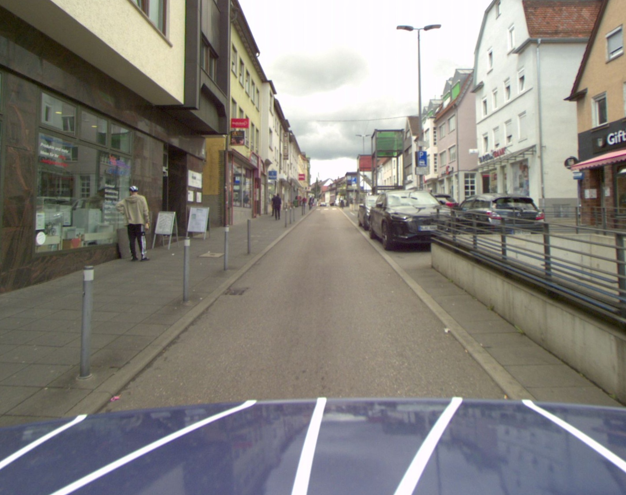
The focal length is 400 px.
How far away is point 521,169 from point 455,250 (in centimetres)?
2218

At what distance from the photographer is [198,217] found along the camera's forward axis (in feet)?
45.2

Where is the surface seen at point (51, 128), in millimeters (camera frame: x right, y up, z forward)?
(-5848, 2685, 8856)

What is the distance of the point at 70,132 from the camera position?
9197mm

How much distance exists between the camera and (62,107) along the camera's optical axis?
7.09m

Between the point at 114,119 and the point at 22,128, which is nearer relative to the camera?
the point at 22,128

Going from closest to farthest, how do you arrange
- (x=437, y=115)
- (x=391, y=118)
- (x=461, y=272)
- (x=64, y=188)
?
(x=461, y=272) → (x=64, y=188) → (x=391, y=118) → (x=437, y=115)

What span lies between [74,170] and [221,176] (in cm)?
755

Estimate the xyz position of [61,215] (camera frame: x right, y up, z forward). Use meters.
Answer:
(-5.62, 0.74, 9.07)

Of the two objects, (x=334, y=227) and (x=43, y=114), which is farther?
(x=334, y=227)

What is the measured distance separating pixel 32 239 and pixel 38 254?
14.4 inches

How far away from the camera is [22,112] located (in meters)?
6.17

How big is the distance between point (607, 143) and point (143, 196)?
18.6 meters

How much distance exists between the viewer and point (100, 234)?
925 centimetres

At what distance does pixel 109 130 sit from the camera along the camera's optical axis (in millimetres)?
8859

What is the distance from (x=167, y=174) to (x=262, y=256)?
5.00 metres

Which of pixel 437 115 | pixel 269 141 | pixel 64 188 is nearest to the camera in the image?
pixel 64 188

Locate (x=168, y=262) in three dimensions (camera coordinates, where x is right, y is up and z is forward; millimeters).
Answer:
(-3478, -328, 9874)

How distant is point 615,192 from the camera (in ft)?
54.6

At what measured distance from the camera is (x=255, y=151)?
25.5 m

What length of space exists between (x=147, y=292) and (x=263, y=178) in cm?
2145

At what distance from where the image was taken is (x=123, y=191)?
975cm

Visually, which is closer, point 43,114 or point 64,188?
point 43,114
